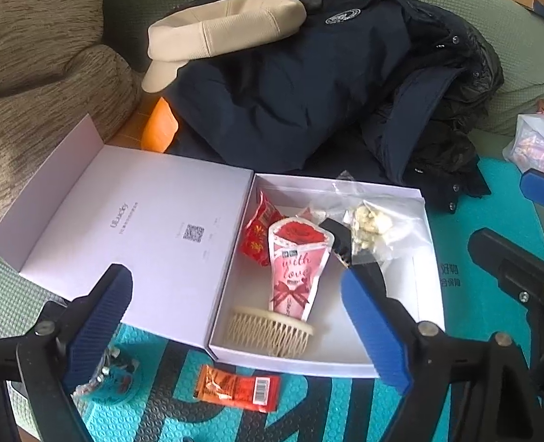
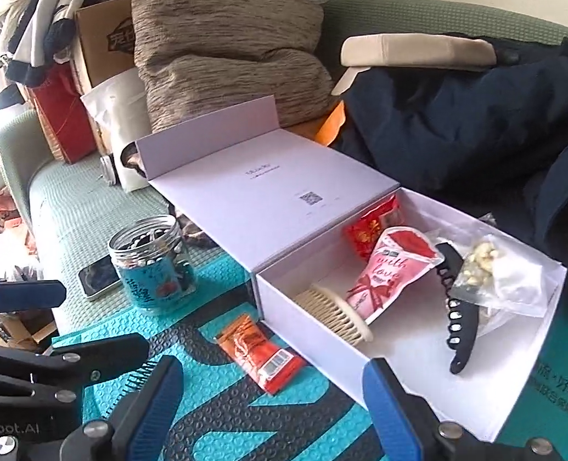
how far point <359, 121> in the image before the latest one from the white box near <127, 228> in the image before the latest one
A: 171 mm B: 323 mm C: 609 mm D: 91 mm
B

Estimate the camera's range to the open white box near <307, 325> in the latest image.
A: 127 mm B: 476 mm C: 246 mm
C

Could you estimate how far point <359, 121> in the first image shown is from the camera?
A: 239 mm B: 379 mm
B

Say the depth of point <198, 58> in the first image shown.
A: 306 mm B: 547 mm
A

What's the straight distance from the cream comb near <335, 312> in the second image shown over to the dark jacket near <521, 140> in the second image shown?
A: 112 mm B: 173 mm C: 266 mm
C

